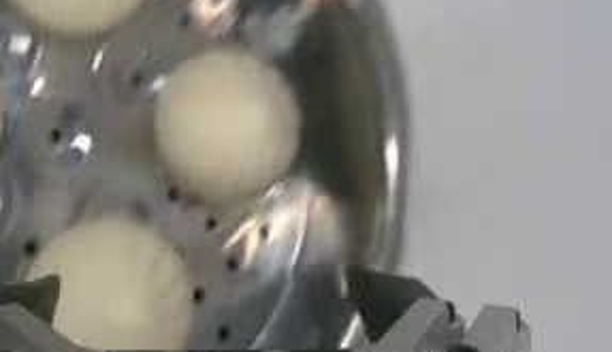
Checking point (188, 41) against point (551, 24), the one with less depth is point (188, 41).
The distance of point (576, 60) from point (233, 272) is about 0.288 m.
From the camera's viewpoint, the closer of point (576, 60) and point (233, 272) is point (233, 272).
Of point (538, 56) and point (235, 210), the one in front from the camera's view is point (235, 210).
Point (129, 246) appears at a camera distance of 0.272 m.
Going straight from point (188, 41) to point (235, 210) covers 0.091 m.
